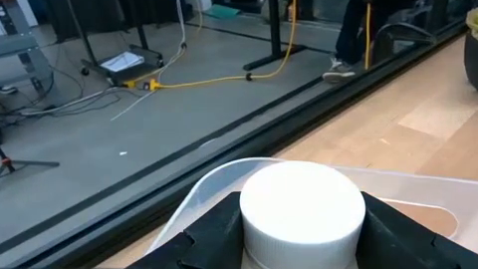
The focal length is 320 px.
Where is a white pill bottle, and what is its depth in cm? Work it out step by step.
Pixel: (302, 204)
Edge pixels: (244, 244), (356, 246)
Size in pixels = sqrt((356 - 244)**2 + (246 - 244)**2) = 112 px
True size ~ 3.1 cm
Distance = focal length * true size / size in pixels = 320 * 3.1 / 112 = 8.9 cm
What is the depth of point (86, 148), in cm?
196.7
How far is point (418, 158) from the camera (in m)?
0.26
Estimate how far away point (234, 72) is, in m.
2.80
